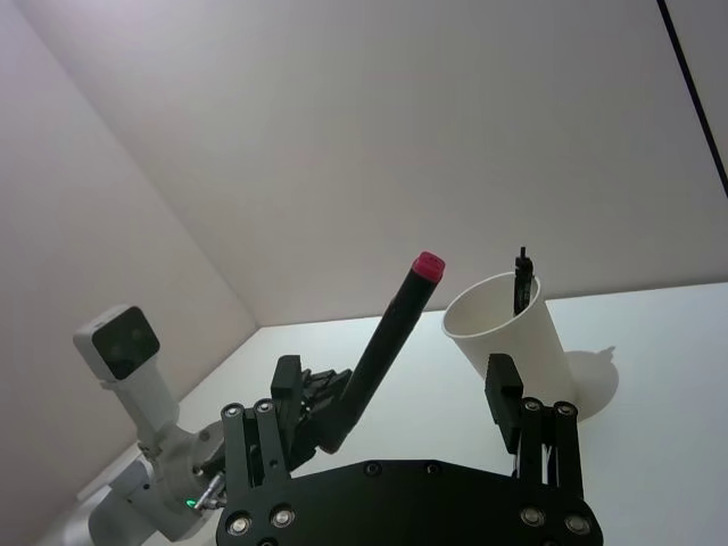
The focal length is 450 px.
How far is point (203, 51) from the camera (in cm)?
63.6
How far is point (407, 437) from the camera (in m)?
0.467
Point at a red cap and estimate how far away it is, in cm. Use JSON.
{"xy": [428, 266], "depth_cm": 18.8}
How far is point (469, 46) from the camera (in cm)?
41.7
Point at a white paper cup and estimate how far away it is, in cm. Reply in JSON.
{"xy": [479, 321], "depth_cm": 40.8}
